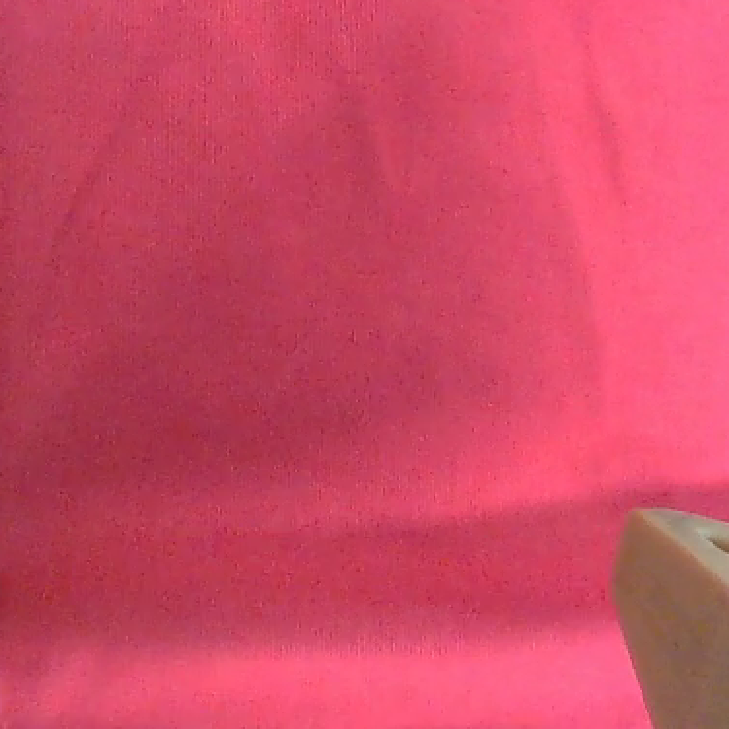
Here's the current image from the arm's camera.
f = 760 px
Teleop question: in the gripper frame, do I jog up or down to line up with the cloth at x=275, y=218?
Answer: Up.
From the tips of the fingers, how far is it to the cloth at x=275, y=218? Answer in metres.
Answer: 0.044 metres.
